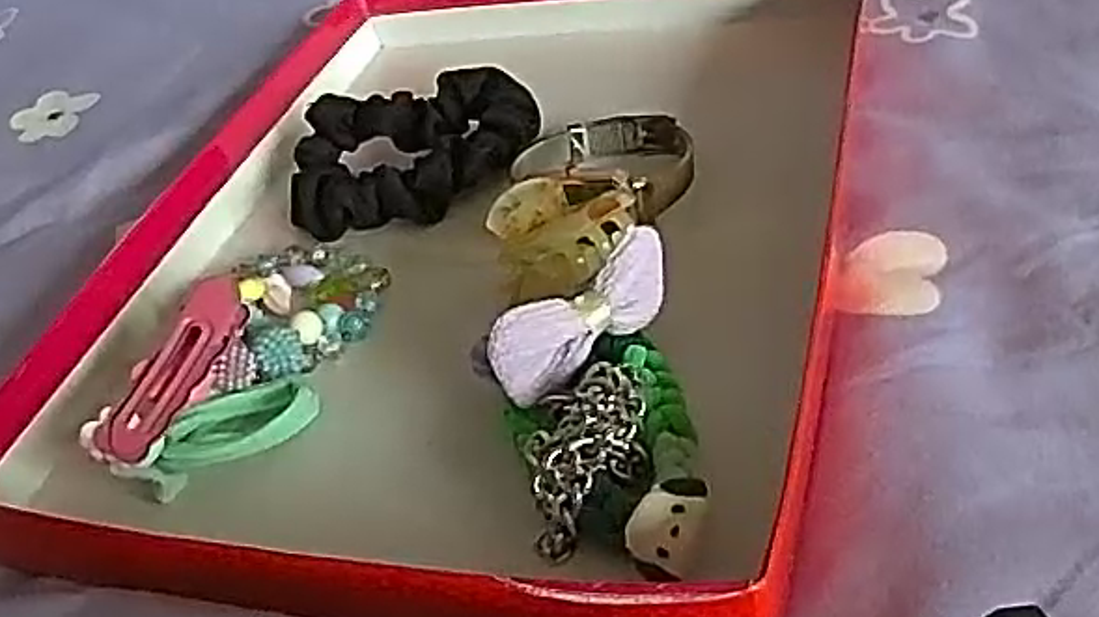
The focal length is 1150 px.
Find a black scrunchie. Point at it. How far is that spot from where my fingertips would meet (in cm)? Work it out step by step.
Where the fingertips would meet: pixel (476, 594), depth ≈ 12.9 cm
Black scrunchie: pixel (459, 138), depth ≈ 36.9 cm
Ahead = object depth − fingertip depth = 36.9 − 12.9 = 24.0 cm
Right of the fingertips ≈ -0.3 cm
Down from the fingertips ≈ -8.1 cm
Distance = √(ahead² + right² + down²) = √(24.0² + (-0.3)² + (-8.1)²) = 25.3 cm
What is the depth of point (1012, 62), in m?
0.346
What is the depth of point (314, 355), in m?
0.314
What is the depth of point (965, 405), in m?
0.237
